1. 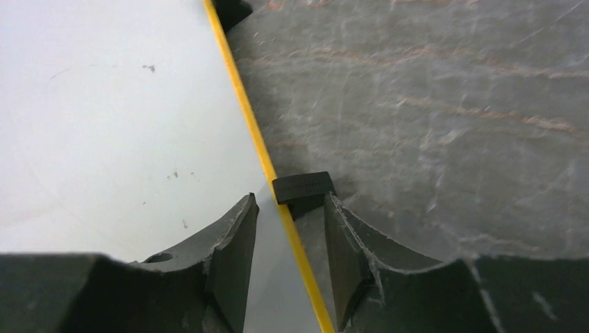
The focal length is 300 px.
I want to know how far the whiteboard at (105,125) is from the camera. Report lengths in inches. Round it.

8 in

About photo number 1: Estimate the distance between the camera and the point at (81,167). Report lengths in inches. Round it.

8 in

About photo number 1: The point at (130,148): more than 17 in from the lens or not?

No

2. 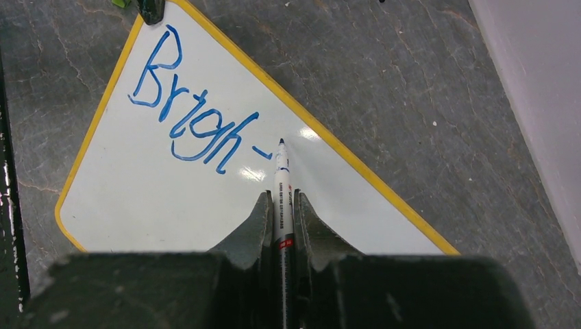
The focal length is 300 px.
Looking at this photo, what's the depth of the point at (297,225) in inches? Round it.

4 in

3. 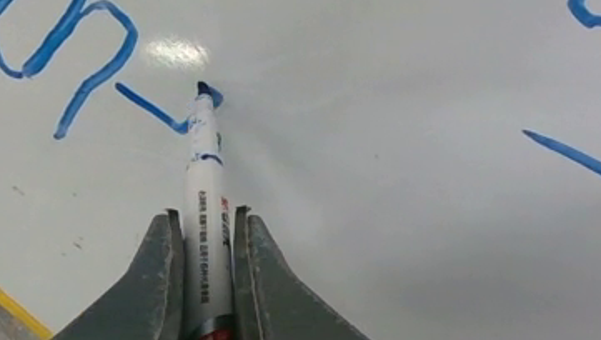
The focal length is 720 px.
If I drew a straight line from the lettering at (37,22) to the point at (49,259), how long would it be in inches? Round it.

3 in

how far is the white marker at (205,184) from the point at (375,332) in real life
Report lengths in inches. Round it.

4 in

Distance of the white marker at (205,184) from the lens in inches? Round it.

6 in

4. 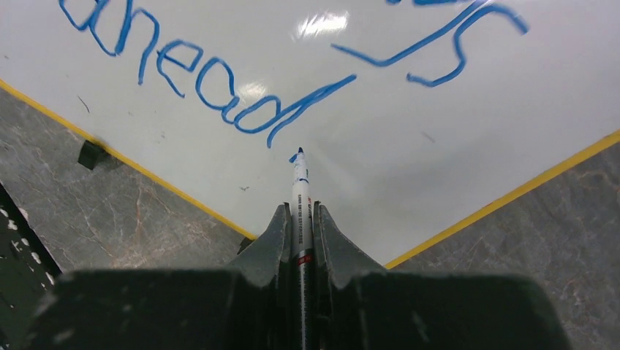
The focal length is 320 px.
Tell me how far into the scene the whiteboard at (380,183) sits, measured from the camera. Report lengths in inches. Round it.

8 in

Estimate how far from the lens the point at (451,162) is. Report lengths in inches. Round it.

8 in

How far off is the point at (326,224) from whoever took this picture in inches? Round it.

4 in

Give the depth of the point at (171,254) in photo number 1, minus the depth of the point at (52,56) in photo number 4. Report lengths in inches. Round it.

-5 in

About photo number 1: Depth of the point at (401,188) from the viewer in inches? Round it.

6 in

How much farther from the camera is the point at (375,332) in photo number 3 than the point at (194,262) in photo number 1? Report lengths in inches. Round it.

6 in

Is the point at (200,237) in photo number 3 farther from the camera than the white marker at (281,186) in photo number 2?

No

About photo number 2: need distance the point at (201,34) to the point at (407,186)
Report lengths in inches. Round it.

13 in

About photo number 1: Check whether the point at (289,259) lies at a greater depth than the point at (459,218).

Yes

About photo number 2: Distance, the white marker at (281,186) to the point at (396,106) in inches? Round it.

14 in

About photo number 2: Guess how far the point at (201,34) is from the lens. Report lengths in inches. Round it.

8 in

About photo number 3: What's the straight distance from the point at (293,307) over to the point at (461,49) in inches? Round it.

4 in

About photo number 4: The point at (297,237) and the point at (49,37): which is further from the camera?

The point at (49,37)

